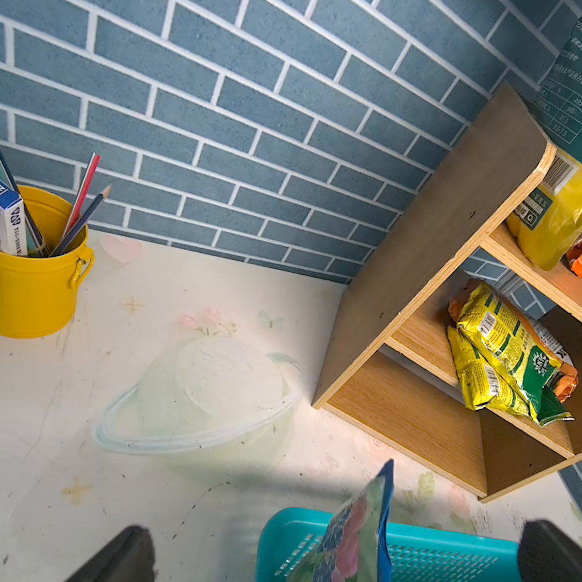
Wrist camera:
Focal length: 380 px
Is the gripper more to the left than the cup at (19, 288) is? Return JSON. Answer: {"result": false}
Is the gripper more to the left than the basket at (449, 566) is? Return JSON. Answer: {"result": true}
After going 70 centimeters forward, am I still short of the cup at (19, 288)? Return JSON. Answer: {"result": false}
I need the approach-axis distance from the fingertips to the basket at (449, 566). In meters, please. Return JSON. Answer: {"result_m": 0.195}
